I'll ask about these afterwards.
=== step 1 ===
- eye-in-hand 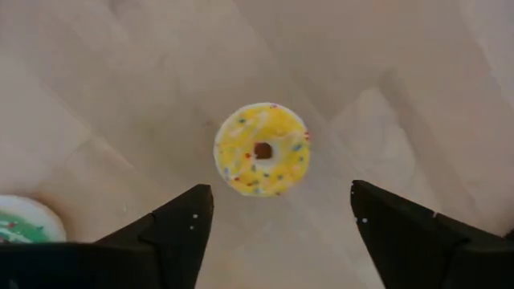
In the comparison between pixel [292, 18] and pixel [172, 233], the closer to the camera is pixel [172, 233].
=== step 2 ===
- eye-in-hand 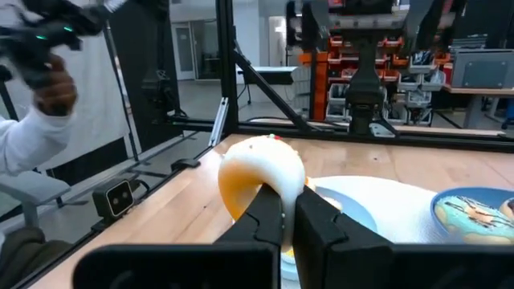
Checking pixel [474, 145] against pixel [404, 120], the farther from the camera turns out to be pixel [404, 120].
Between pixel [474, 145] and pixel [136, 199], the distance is 728 millimetres.
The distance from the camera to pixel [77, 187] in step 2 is 2205 millimetres.
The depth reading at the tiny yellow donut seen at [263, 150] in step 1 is 129 millimetres.
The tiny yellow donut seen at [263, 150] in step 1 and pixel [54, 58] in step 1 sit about 106 millimetres from each other.
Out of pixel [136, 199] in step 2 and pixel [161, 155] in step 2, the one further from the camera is pixel [161, 155] in step 2.
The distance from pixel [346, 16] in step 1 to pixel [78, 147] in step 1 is 152 millimetres.
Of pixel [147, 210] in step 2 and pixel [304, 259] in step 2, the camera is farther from pixel [147, 210] in step 2.
